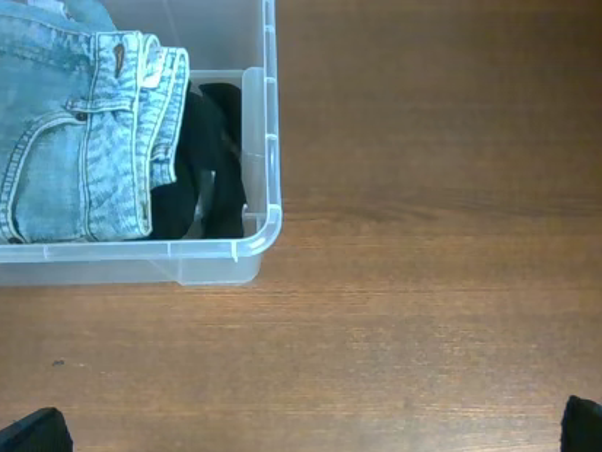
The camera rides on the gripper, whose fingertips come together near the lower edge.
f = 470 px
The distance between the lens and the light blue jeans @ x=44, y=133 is 0.356 m.
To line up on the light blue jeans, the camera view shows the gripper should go up.
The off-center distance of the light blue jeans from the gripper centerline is 0.192 m left.
